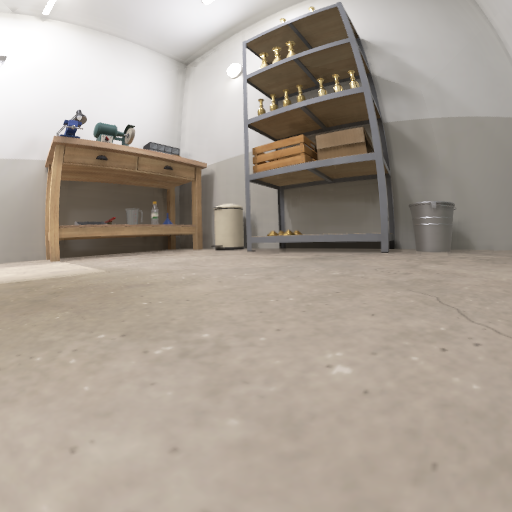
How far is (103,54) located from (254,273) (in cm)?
309.9

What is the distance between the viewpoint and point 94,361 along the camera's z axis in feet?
0.439

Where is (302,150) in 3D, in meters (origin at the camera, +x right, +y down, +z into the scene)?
(0.285, -0.648, 1.390)

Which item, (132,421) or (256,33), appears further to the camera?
(256,33)

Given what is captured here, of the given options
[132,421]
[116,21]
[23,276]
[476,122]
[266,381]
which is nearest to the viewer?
[132,421]

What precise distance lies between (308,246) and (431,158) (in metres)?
1.130

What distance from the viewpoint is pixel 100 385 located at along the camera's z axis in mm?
107

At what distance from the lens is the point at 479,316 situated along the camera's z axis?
0.549 ft

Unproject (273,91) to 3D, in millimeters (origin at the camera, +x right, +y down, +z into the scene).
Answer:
(150, -1410, 1768)

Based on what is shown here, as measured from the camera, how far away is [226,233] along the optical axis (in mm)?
1955

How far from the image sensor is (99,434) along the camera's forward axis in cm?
7.0

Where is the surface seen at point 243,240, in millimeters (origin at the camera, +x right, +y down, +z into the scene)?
(-106, -131, 2063)

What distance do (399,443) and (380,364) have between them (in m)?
0.069

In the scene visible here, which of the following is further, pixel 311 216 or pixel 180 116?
pixel 180 116

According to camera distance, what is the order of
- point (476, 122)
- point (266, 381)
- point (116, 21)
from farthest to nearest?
1. point (116, 21)
2. point (476, 122)
3. point (266, 381)

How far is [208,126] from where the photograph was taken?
2.435 meters

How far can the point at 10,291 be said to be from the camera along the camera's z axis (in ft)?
1.057

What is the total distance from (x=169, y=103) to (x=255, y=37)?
5.113 feet

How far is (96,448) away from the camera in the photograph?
6.1 centimetres

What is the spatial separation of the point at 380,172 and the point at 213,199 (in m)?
1.736

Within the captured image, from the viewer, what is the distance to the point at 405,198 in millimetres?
1384

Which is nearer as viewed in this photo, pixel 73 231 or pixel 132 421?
pixel 132 421
